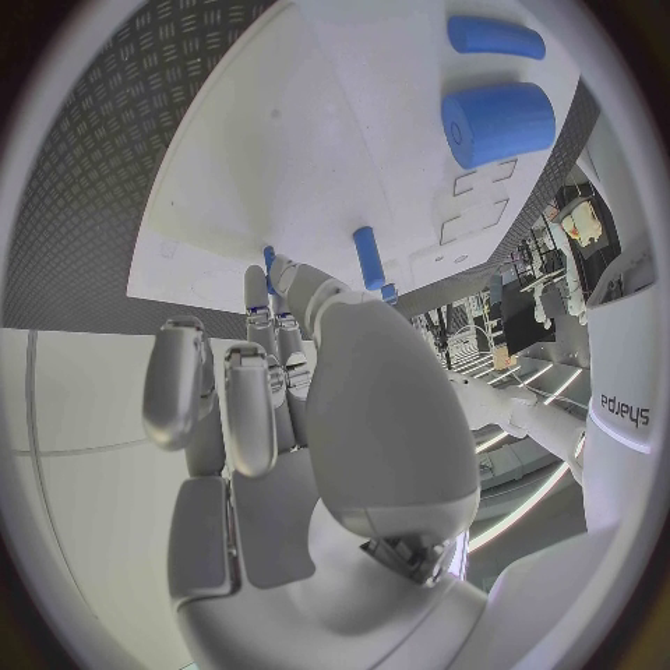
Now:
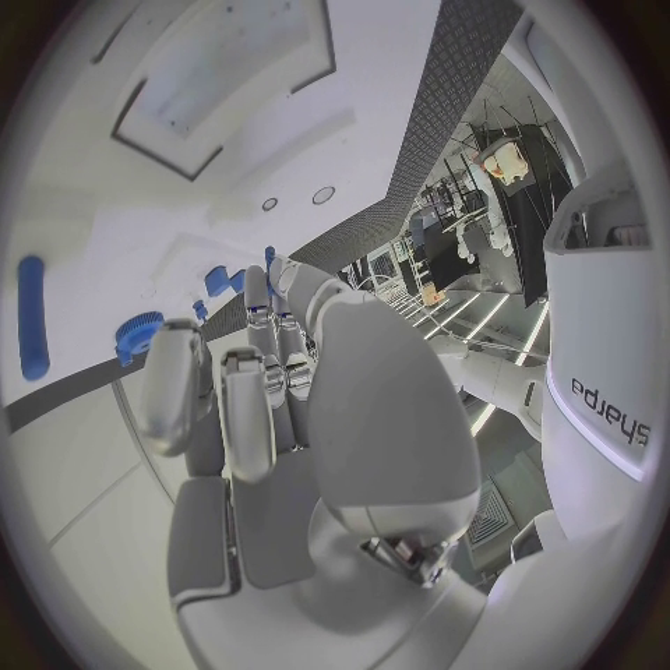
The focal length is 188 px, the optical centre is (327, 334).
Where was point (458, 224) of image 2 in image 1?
[536, 284]
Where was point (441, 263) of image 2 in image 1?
[516, 324]
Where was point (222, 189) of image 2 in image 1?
[430, 221]
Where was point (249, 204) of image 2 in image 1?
[432, 236]
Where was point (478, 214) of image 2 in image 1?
[556, 275]
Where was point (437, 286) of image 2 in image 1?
[510, 350]
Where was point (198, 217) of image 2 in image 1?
[408, 232]
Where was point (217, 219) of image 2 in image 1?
[413, 238]
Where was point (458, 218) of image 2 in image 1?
[537, 278]
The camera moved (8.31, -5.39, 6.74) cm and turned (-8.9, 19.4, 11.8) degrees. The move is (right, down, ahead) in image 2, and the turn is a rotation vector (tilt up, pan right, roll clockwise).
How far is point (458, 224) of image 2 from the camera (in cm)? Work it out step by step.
In image 1: (536, 284)
Lens distortion: too large to triangulate
Depth ≈ 160.9 cm
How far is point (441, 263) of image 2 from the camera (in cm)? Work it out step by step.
In image 1: (516, 324)
Lens distortion: too large to triangulate
Depth ≈ 218.8 cm
